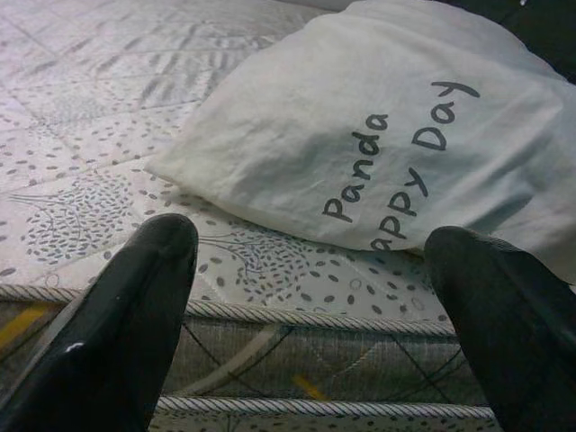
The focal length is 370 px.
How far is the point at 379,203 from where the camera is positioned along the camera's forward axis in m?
0.277

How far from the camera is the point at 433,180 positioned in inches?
10.42

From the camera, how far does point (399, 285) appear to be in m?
0.294

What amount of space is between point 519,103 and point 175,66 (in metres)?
0.512

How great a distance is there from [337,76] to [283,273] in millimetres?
159

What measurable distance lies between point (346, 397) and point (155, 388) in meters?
0.228

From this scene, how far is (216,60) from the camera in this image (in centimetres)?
65.2

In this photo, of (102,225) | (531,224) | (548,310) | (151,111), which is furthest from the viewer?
(151,111)

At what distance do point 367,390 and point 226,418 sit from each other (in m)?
0.109

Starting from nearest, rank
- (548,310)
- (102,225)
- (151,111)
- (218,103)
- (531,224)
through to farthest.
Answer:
(548,310) → (531,224) → (102,225) → (218,103) → (151,111)

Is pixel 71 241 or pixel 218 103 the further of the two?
pixel 218 103

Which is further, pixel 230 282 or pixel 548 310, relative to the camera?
pixel 230 282

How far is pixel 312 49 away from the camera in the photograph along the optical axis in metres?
0.313

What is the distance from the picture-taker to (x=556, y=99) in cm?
24.9

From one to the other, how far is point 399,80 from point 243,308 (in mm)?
203

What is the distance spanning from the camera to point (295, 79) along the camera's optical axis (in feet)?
0.977

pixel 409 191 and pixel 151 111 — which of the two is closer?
pixel 409 191

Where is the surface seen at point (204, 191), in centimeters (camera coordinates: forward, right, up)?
(29.7, -7.4, 2.0)

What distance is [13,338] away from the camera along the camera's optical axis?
22.6 cm

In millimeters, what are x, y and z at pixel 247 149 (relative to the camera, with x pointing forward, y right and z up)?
(294, -38, 53)

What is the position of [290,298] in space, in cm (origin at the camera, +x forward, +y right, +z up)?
(26.3, -0.4, -5.9)

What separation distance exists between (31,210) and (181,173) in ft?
0.382

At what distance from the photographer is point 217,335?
24.1 cm
